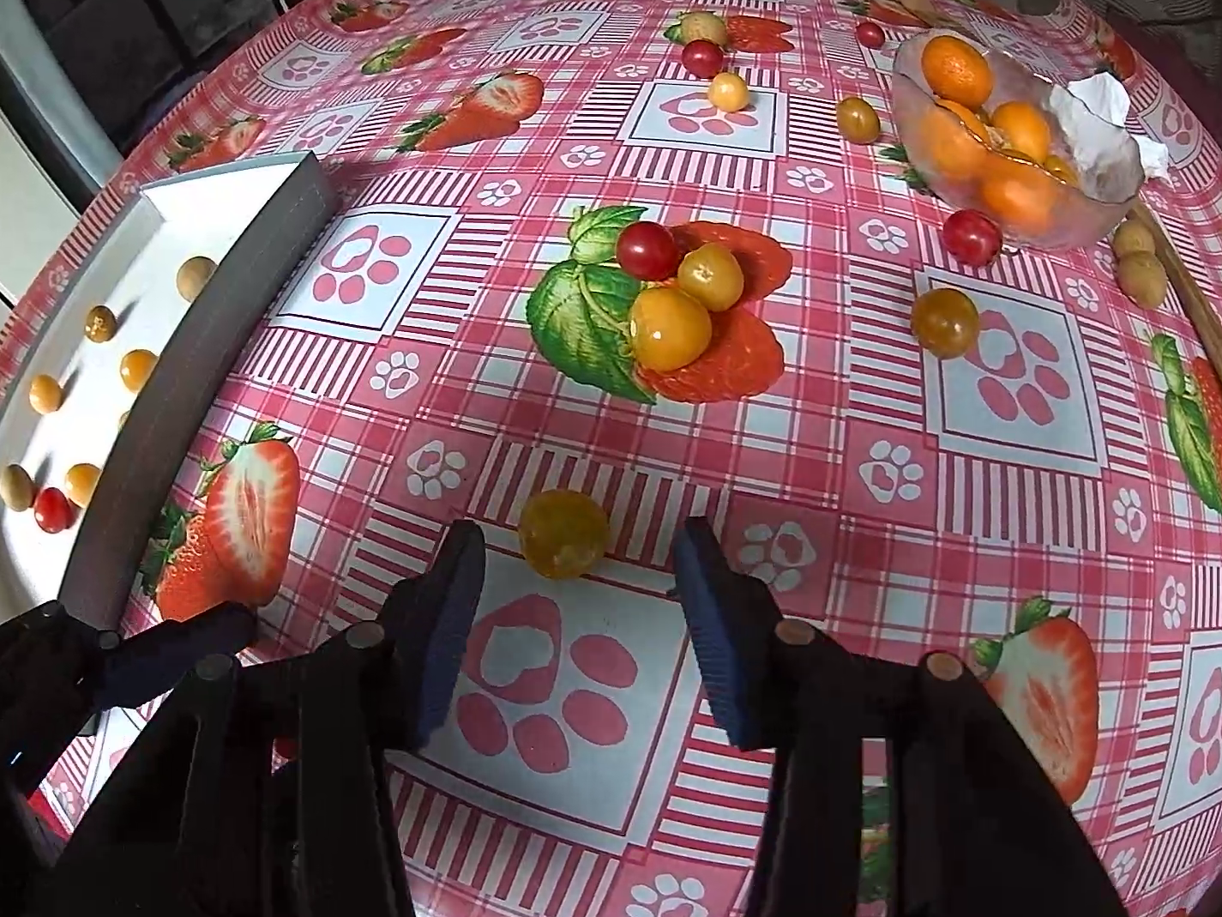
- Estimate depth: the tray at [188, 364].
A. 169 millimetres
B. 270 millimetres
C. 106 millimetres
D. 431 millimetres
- A
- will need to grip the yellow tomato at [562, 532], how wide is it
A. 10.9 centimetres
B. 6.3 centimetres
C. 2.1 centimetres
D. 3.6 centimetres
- C
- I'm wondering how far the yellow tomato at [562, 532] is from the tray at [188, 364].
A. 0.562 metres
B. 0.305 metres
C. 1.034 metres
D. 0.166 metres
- D
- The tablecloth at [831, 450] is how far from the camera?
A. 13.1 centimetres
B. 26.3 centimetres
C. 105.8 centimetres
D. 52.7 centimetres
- A
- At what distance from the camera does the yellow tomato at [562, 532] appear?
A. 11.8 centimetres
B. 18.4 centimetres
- A
